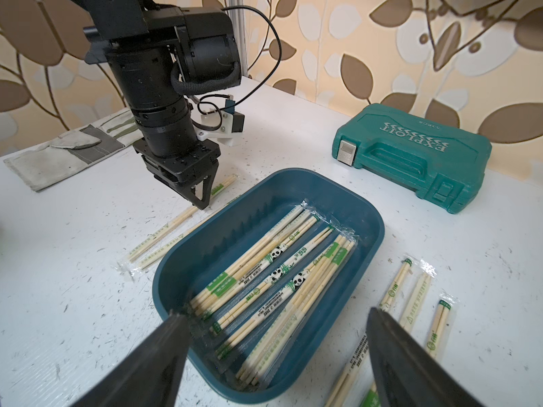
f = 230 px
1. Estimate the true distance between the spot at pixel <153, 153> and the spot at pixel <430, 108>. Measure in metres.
approx. 0.575 metres
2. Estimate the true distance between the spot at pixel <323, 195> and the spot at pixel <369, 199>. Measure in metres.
approx. 0.109 metres
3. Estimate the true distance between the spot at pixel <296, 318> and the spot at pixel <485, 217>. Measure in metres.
approx. 0.357 metres
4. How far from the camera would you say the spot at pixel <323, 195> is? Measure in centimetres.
approx. 33.9 centimetres
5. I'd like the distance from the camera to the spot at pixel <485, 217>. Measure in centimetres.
approx. 37.1 centimetres
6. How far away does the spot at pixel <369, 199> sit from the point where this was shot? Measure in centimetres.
approx. 39.6 centimetres
